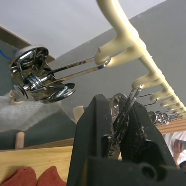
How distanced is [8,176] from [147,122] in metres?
0.261

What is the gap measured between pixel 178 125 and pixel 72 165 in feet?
1.403

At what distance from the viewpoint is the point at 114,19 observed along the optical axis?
0.073 meters

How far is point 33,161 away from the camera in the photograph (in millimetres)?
280

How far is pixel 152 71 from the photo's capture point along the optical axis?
9.7cm

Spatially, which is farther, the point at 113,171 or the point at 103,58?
the point at 103,58

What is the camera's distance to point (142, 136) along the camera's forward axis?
0.064 metres

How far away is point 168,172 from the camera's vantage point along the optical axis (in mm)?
48

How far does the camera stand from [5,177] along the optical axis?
239mm

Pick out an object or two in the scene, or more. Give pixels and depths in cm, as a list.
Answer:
- metal clip [122, 111]: 8.0 cm

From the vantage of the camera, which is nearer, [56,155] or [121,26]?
[121,26]

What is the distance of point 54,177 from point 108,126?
0.915ft

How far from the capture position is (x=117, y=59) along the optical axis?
0.287 feet

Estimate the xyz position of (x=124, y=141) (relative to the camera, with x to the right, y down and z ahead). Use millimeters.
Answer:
(16, 24, 74)

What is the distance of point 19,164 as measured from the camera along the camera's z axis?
263mm

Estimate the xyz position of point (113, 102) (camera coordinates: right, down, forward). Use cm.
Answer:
(1.2, 0.6, 9.0)

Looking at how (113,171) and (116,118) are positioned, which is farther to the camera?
(116,118)
